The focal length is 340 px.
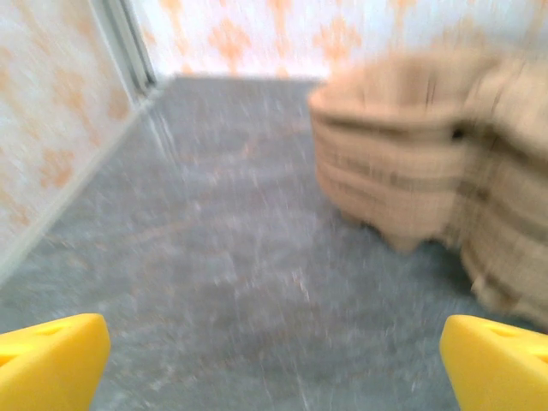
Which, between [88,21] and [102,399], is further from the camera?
[88,21]

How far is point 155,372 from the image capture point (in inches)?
7.91

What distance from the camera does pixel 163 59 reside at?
1.610 feet

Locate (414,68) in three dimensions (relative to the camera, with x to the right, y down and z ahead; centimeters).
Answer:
(9.8, -9.4, 22.6)

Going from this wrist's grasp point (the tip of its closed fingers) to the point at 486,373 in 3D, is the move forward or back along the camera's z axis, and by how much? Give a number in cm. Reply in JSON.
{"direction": "back", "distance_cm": 1.8}

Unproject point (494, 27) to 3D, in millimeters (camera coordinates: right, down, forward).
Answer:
(253, -201, 376)

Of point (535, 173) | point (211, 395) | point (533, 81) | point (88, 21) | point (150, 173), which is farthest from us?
point (88, 21)

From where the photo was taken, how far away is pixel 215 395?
0.624 ft

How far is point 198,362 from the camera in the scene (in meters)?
0.20

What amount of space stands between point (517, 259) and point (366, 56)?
348 mm

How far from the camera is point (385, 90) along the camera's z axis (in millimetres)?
234

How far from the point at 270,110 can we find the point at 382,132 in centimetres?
24.0

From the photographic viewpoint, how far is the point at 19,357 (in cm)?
6.7

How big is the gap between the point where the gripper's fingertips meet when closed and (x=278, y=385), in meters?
0.12

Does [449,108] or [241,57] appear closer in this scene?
[449,108]

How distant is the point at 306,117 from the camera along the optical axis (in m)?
0.37

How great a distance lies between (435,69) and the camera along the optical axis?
218 mm

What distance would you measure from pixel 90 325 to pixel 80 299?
0.18 meters

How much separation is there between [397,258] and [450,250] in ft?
0.13

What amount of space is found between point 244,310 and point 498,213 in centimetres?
15.6

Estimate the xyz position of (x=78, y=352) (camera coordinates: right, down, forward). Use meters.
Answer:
(-0.047, 0.035, 0.081)

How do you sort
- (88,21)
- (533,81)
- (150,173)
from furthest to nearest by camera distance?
(88,21) → (150,173) → (533,81)

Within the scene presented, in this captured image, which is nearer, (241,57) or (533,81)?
(533,81)

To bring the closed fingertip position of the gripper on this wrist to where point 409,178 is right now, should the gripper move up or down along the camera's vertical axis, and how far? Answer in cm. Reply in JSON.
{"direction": "up", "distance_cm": 4.9}

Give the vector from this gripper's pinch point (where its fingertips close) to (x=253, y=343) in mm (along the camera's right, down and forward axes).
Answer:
(-12, 51, 115)

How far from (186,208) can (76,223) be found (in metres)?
0.10

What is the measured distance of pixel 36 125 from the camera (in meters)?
0.36
